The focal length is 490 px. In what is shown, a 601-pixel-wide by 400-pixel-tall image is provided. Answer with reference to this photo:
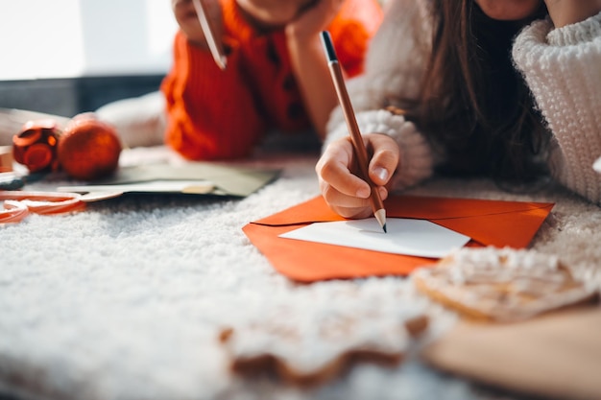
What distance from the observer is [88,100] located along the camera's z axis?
119cm

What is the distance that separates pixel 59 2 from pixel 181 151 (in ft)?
2.20

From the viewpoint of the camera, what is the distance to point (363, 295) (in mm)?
286

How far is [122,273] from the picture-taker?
13.4 inches

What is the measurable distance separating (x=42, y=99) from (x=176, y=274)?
3.03 ft

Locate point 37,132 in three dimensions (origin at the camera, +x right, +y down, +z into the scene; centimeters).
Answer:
(-35, -9, 66)

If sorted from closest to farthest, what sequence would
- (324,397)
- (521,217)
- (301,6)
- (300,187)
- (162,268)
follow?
(324,397)
(162,268)
(521,217)
(300,187)
(301,6)

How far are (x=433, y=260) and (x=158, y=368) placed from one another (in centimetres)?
20

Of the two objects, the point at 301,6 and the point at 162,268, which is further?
the point at 301,6

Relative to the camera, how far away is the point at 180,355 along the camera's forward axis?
24 centimetres

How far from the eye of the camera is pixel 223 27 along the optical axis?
86 centimetres

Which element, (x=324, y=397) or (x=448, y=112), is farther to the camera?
(x=448, y=112)

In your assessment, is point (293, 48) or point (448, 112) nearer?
point (448, 112)

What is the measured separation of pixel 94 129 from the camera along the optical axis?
63 cm

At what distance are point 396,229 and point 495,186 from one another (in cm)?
21

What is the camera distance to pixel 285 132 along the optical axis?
0.95 meters

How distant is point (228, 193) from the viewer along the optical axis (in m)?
0.55

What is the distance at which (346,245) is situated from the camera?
378 mm

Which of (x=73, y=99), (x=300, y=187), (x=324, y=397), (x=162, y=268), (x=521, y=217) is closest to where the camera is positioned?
(x=324, y=397)

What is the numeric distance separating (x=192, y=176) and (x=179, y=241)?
24cm

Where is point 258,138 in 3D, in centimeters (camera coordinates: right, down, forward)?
(-8, -11, 92)

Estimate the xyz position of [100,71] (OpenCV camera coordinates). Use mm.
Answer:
(-522, -335, 1283)

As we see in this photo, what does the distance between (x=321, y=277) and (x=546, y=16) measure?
376mm
